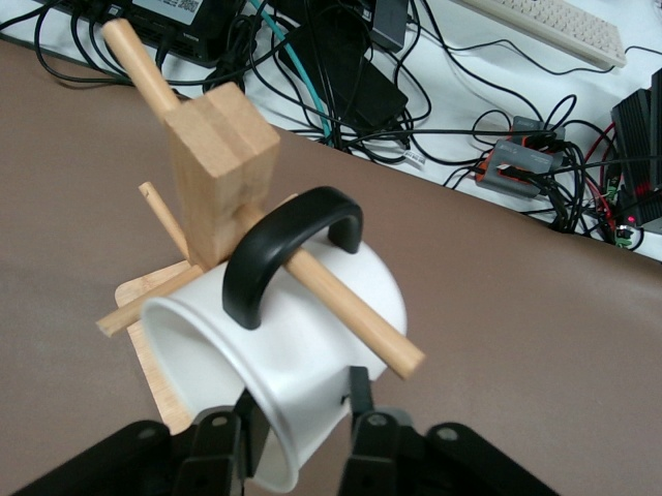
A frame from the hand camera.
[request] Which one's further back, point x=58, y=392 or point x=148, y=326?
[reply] Point x=58, y=392.
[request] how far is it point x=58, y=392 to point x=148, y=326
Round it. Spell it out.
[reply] Twenty-eight centimetres.
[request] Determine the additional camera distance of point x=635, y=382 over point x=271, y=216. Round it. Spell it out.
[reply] Forty-two centimetres.
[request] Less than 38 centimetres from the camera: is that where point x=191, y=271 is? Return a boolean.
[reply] True
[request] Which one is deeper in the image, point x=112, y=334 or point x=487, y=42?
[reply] Point x=487, y=42.
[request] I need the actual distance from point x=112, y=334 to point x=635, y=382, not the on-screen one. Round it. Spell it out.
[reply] Sixty-four centimetres.
